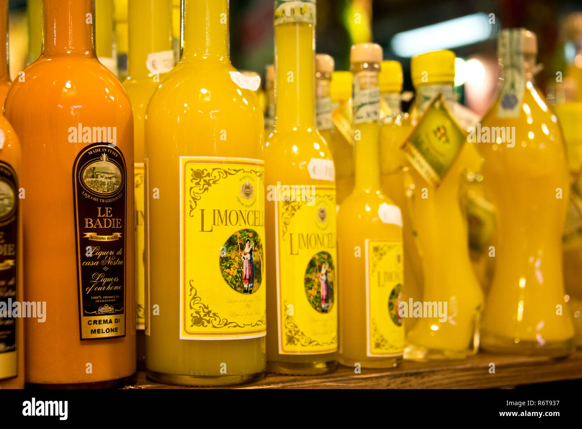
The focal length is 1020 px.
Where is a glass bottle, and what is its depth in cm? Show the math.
Pixel: (525, 210)
Opposite edges: (518, 28), (530, 353)
Span in pixels = √((530 - 518)² + (353 - 28)²) = 325 px
True span ≈ 24.9 cm
Distance = focal length · true span / span in pixels = 1020 · 24.9 / 325 = 78.1 cm
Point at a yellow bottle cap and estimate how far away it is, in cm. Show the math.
Pixel: (433, 68)
Opposite edges: (410, 73), (454, 63)
Span in pixels = √((454 - 410)² + (73 - 63)²) = 45 px
True span ≈ 3.4 cm
Distance = focal length · true span / span in pixels = 1020 · 3.4 / 45 = 77.1 cm
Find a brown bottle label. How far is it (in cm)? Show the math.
Pixel: (100, 239)
Opposite edges: (99, 143), (102, 337)
Span in pixels = √((102 - 99)² + (337 - 143)²) = 194 px
True span ≈ 11.0 cm
Distance = focal length · true span / span in pixels = 1020 · 11.0 / 194 = 57.8 cm
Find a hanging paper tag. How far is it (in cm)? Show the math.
Pixel: (434, 142)
Opposite edges: (428, 180), (441, 94)
Span in pixels = √((441 - 428)² + (180 - 94)²) = 87 px
True span ≈ 6.4 cm
Distance = focal length · true span / span in pixels = 1020 · 6.4 / 87 = 75.0 cm
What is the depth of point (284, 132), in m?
0.68
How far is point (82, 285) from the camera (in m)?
0.57
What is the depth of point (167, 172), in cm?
60.4
